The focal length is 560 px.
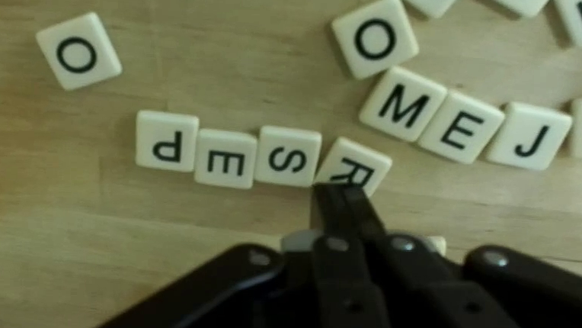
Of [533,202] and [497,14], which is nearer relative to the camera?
[497,14]

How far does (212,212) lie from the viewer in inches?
7.42

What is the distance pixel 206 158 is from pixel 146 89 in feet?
0.091

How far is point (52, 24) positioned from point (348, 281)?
11.0 centimetres

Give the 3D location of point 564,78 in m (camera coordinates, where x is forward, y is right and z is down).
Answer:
(0.166, 0.076, -0.024)

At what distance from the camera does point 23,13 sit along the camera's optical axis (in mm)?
151

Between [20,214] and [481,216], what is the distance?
0.514 ft

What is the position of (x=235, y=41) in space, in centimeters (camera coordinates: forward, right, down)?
(15.7, -1.6, -3.5)

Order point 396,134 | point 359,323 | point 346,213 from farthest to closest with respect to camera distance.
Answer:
point 396,134 > point 346,213 > point 359,323

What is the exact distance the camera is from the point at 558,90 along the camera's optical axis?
16.8 centimetres

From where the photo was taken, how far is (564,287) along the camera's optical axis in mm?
116

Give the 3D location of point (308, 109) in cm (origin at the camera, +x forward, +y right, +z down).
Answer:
(16.9, 0.5, -1.6)

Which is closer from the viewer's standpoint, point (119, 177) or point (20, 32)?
point (20, 32)

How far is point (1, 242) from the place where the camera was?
19.4cm

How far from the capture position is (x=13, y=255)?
0.197m

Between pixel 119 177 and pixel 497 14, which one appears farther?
pixel 119 177

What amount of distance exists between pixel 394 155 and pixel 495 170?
32mm

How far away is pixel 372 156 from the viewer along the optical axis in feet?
0.577

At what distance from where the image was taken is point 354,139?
175 mm

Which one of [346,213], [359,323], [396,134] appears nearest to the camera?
[359,323]

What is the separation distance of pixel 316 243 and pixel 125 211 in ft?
0.282

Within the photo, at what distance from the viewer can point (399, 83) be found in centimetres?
16.1
